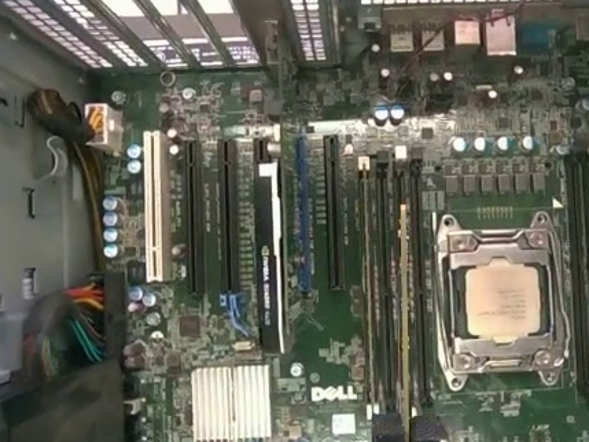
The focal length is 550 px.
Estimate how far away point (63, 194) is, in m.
0.29
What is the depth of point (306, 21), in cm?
26.1
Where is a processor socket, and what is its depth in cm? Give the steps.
Position in the image: (503, 323)
Edge pixels: (497, 230), (504, 371)
Size in pixels = sqrt((504 - 497)^2 + (371 - 230)^2) = 141 px
Actual size: about 8.2 cm
Distance from the camera = focal length * actual size / size in pixels = 550 * 8.2 / 141 = 32.0 cm
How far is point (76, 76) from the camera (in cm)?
30.3
